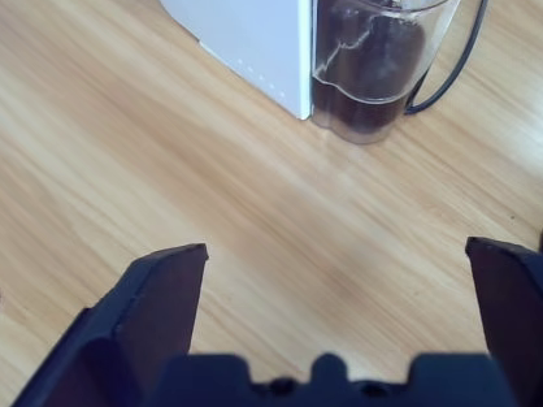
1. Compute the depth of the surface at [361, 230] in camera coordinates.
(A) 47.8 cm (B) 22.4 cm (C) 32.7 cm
(C)
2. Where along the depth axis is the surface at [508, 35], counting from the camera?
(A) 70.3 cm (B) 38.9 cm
(B)
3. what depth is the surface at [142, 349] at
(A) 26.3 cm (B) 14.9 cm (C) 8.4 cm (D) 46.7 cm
(C)
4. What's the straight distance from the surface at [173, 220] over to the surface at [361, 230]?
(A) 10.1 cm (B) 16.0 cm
(B)
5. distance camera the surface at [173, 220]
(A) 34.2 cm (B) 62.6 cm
(A)
